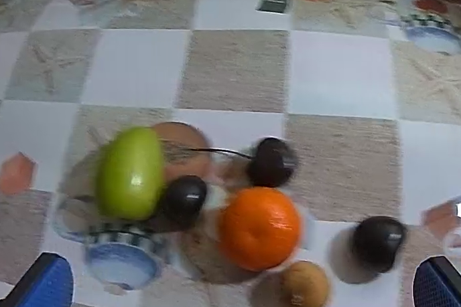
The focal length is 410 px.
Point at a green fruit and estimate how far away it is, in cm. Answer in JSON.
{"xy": [130, 172], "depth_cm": 19.9}
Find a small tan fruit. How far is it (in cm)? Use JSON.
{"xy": [303, 287], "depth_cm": 17.4}
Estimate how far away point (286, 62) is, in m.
0.254
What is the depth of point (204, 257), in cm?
20.8
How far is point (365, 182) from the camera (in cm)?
21.6
